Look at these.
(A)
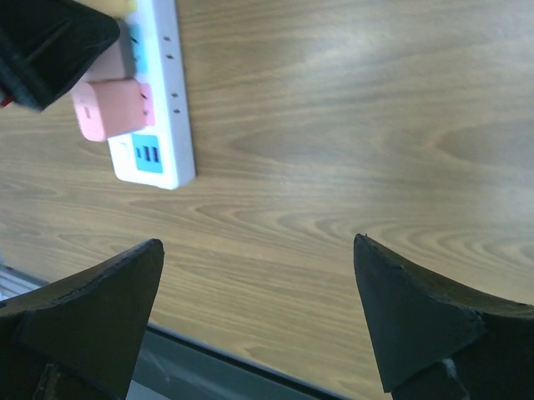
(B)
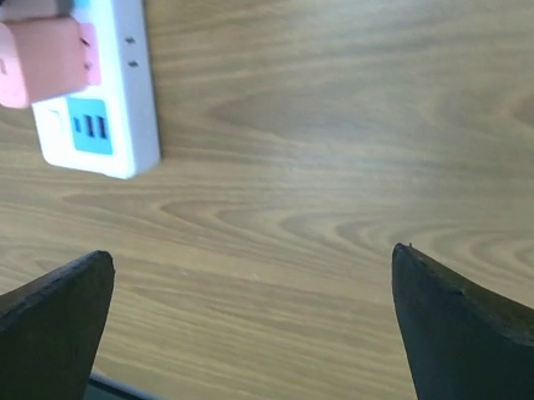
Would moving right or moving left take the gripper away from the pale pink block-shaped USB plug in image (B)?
Right
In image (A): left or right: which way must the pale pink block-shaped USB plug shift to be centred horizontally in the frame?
Right
